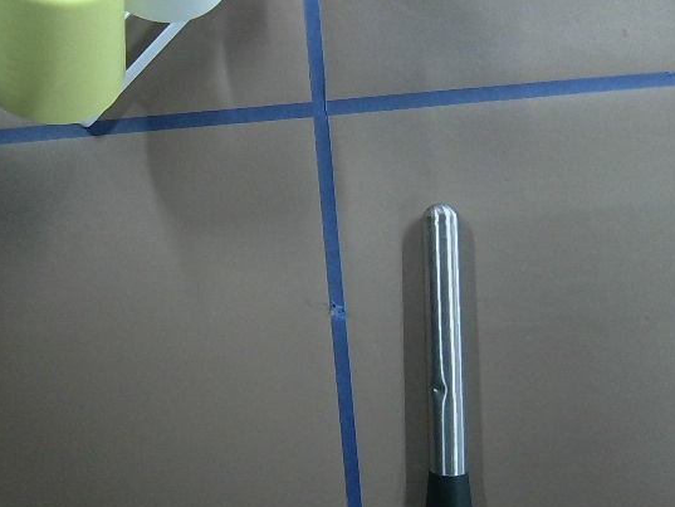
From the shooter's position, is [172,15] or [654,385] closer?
[172,15]

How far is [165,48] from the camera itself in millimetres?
382

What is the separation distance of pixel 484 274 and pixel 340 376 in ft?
0.39

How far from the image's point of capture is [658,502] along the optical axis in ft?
1.32

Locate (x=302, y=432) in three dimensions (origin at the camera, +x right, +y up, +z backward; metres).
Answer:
(-0.024, -0.120, -0.390)

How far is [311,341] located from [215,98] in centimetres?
17.2

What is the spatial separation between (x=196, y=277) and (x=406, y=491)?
0.661 ft

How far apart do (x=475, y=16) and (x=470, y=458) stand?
294 mm

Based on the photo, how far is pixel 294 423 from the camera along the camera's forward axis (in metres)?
0.39

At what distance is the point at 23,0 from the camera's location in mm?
230

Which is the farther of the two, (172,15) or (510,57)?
(510,57)

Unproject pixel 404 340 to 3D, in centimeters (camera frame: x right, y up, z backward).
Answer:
(4.4, -5.8, -39.2)

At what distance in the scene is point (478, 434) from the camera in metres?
0.40

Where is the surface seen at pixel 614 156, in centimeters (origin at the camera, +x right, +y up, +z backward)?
(18.4, 6.4, -39.6)

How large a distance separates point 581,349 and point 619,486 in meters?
0.10

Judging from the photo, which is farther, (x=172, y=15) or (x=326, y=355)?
(x=326, y=355)

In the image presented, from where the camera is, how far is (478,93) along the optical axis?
0.39 meters

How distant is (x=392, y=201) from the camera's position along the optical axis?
39.0 cm

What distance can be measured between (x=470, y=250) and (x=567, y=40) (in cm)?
15.2

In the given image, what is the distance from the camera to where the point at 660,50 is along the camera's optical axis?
0.40 m

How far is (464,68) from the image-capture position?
39.0 centimetres
